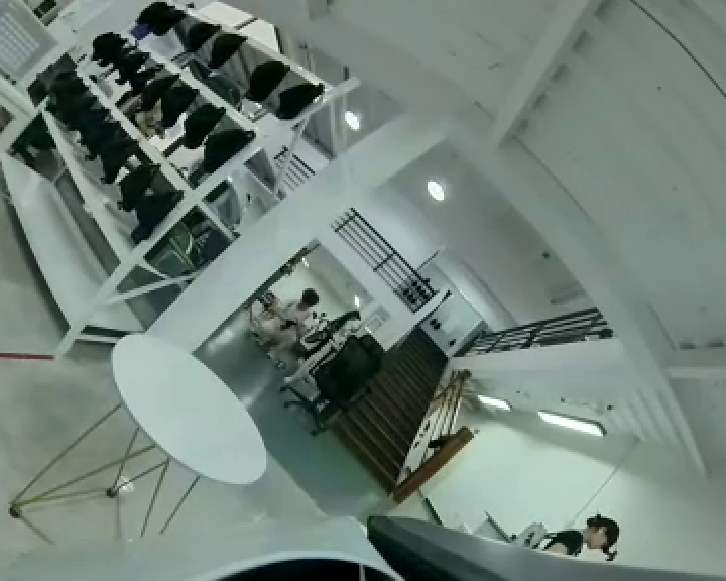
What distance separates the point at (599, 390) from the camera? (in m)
Approximately 2.644 m
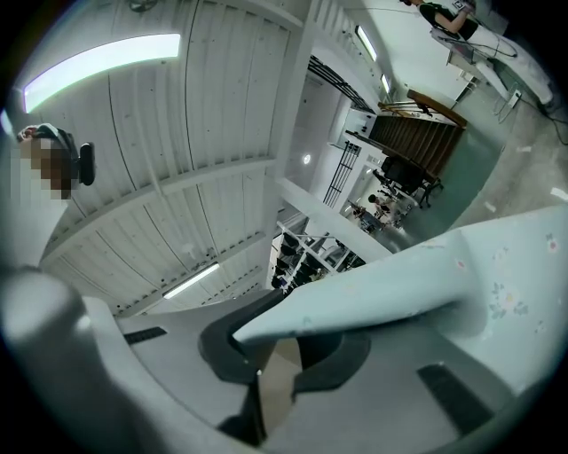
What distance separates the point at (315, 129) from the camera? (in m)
Approximately 5.953 m
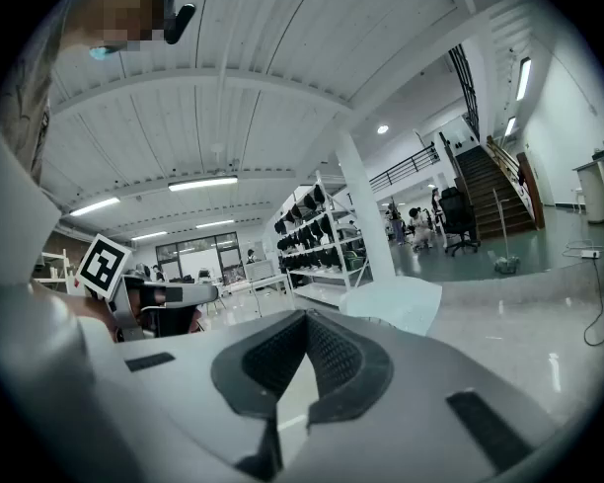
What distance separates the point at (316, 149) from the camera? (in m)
Approximately 2.424 m
